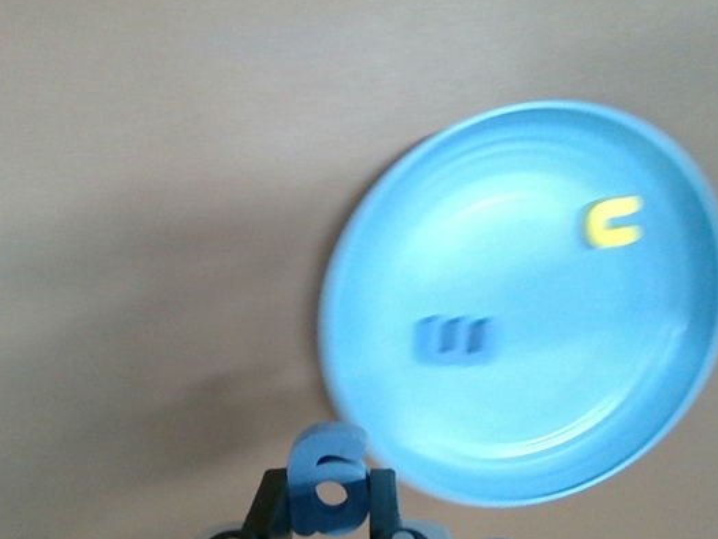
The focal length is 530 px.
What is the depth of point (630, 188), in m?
0.252
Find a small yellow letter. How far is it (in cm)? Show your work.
Position in the image: (603, 235)
Opposite edges: (613, 198), (613, 246)
Apparent size = 246 - 198 = 48 px
True size: about 2.3 cm
Distance from the camera = focal length * true size / apparent size = 530 * 2.3 / 48 = 25.4 cm
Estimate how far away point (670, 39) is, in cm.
24.3
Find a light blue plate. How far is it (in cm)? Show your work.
Position in the image: (524, 310)
Opposite edges: (374, 454), (680, 148)
Apparent size = sqrt((680 - 374)^2 + (454 - 148)^2) = 433 px
True size: about 19.7 cm
Distance from the camera = focal length * true size / apparent size = 530 * 19.7 / 433 = 24.1 cm
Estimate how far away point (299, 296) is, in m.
0.254
